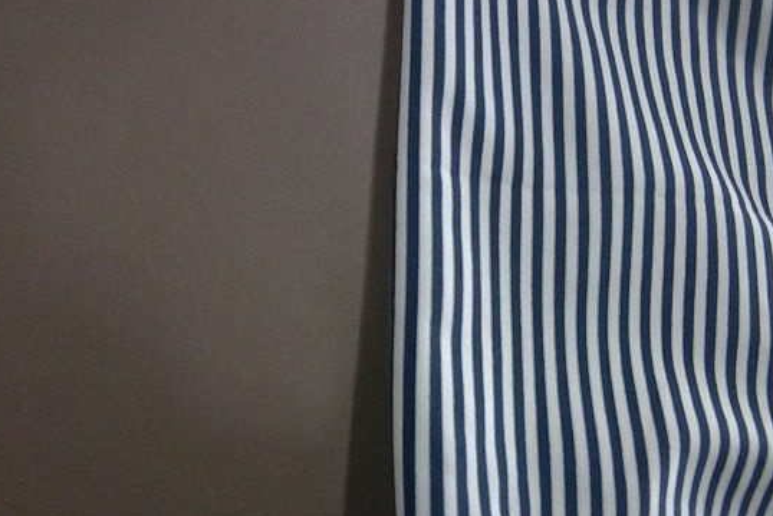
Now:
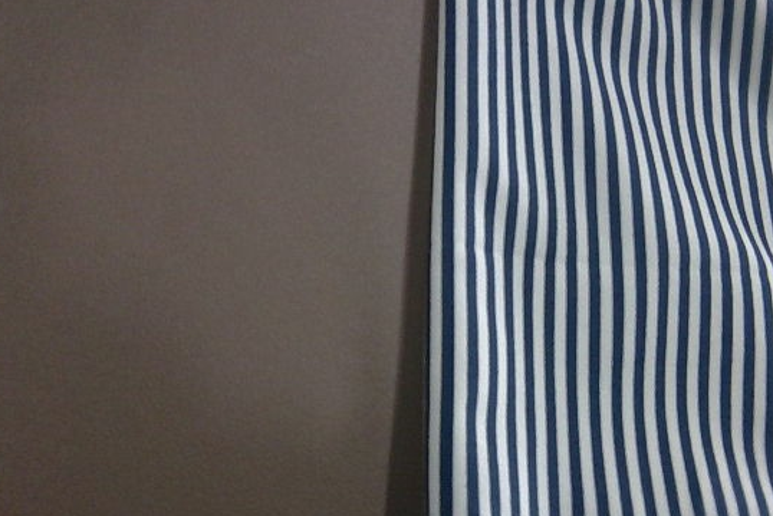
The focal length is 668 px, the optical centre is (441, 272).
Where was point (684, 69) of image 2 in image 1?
[655, 10]
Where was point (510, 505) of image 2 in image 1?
[476, 425]
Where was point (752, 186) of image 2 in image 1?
[721, 126]
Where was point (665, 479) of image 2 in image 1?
[629, 405]
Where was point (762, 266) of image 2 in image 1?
[728, 203]
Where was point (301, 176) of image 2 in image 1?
[269, 102]
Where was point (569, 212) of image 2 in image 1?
[538, 144]
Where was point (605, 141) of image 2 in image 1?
[575, 76]
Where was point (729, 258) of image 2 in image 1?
[696, 193]
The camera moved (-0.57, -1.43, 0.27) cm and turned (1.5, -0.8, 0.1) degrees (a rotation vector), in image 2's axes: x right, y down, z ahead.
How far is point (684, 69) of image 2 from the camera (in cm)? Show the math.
Same point in image 1: (655, 10)
Lens distortion: small
With the camera's turn undone = (655, 10) rotated by (-1.5, 0.8, -0.1) degrees = (663, 28)
Parallax in y = 28 - 69 = -41 px
Pixels from centre = 28 - 272 = -244 px
Depth = (focal length * move down - pixels from centre * move ahead) / parallax = (668 * (-1.43) - (-244) * 0.27) / (-41) = (-955.24 - (-65.88)) / (-41) = -889.36 / (-41) = 21.7 cm
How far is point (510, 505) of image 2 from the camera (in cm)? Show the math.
Same point in image 1: (476, 425)
Lens distortion: small
With the camera's turn undone = (476, 425) rotated by (-1.5, 0.8, -0.1) degrees = (486, 444)
Parallax in y = 444 - 505 = -61 px
Pixels from centre = 444 - 272 = 172 px
Depth = (focal length * move down - pixels from centre * move ahead) / parallax = (668 * (-1.43) - 172 * 0.27) / (-61) = (-955.24 - 46.44) / (-61) = -1001.68 / (-61) = 16.4 cm
